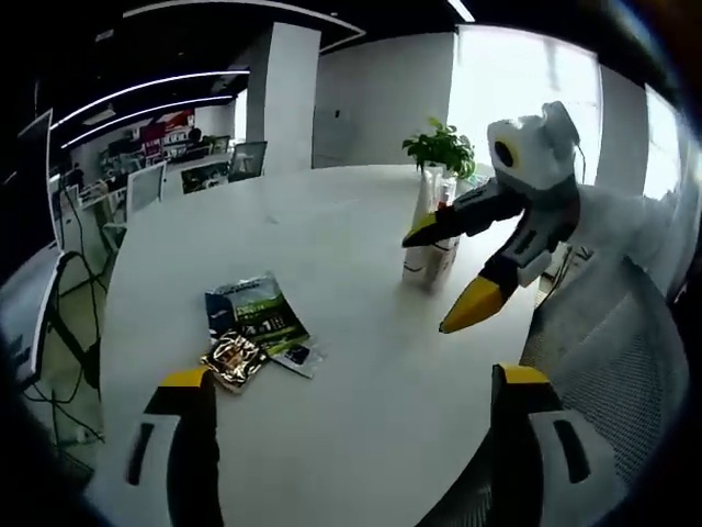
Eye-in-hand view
In three-dimensional space, how far apart are the white pillar at [292, 93] and the gold foil packet at [234, 359]? -> 3128 millimetres
Measure how much further back the white pillar at [292, 93] is relative to the gold foil packet at [234, 359]. -> 2064 millimetres
Which is farther out, the round white table at [361, 428] or the potted plant at [443, 148]? -> The potted plant
